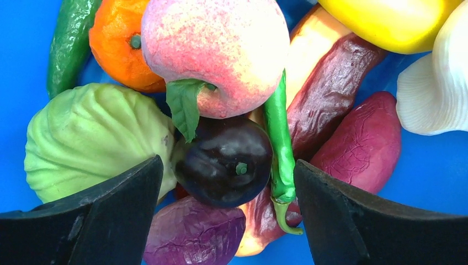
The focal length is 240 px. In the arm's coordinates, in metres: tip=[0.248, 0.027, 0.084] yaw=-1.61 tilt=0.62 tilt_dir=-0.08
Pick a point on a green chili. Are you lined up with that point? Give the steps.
Green chili: at (283, 190)
Spot straight below the gripper: (226, 164)
Offset right in the image ≈ 0.043 m
Offset up in the image ≈ -0.030 m
Image right, in the arm's axes = (cos(yaw), sin(yaw)) = (cos(-1.61), sin(-1.61)) = (-0.039, -0.999)
Image up, in the arm's axes = (-sin(yaw), cos(yaw)) = (0.999, -0.039)
Move = offset right × image right + offset up × image up = 0.043 × (-0.039, -0.999) + (-0.030) × (0.999, -0.039) = (-0.032, -0.042) m
Target = tip + move = (0.248, 0.027) + (-0.032, -0.042) = (0.216, -0.015) m
Length of the move = √((-0.032)² + (-0.042)²) = 0.053 m
Lined up (within 0.02 m)? 0.053 ≥ 0.02, so no
